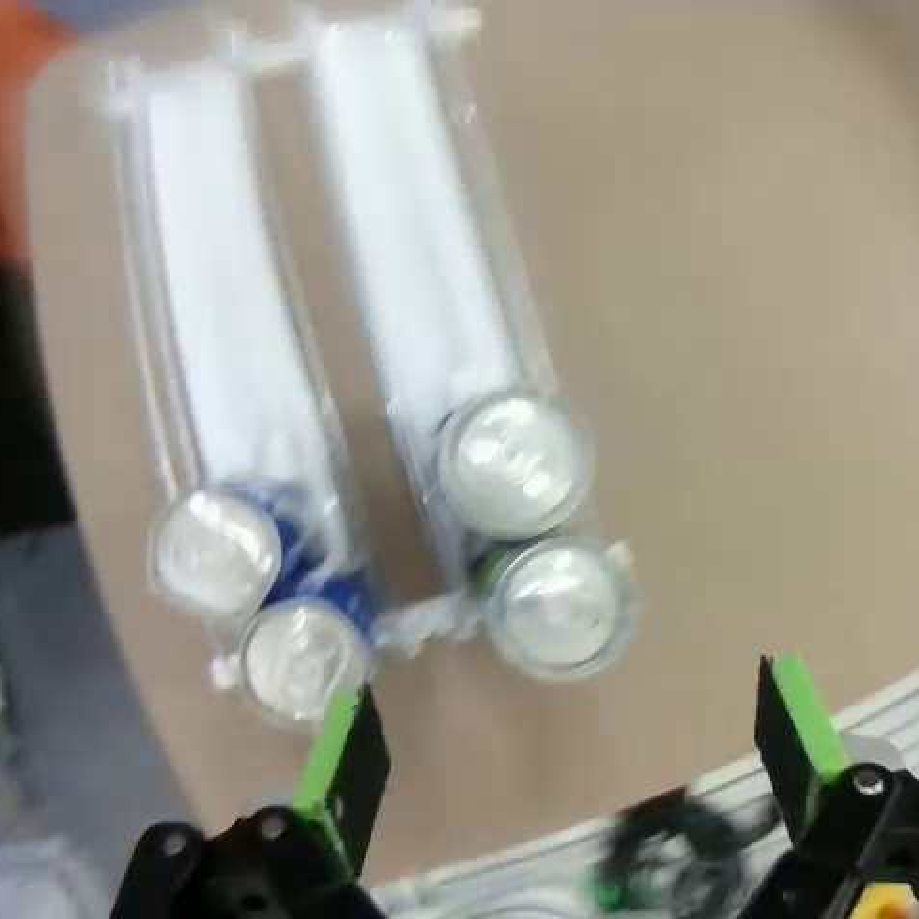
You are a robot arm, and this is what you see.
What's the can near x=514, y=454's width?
2 in
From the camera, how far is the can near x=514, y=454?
10 in
